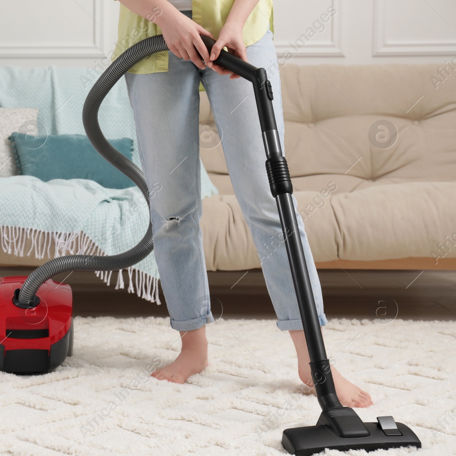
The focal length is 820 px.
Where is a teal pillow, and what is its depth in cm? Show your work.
Location: (68, 158)
Opposite edges: (14, 150), (132, 181)
Apparent span = sqrt((132 - 14)^2 + (181 - 150)^2) = 122 px
Real span ≈ 45.5 cm
Distance from the camera = focal length * real span / apparent span = 820 * 45.5 / 122 = 305.8 cm
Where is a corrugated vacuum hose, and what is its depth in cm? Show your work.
Location: (117, 161)
Opposite edges: (33, 302), (140, 42)
Apparent span = sqrt((140 - 33)^2 + (302 - 42)^2) = 281 px
Real span ≈ 73.0 cm
Distance from the camera = focal length * real span / apparent span = 820 * 73.0 / 281 = 213.0 cm
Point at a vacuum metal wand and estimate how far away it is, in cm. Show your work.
Location: (288, 223)
Opposite edges: (210, 38), (333, 405)
Apparent span = sqrt((333 - 210)^2 + (405 - 38)^2) = 387 px
Real span ≈ 81.0 cm
Distance from the camera = focal length * real span / apparent span = 820 * 81.0 / 387 = 171.6 cm
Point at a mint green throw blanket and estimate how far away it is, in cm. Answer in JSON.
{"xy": [29, 195], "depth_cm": 258.0}
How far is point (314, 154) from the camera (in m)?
3.187
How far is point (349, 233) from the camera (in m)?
2.507
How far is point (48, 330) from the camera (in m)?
2.097
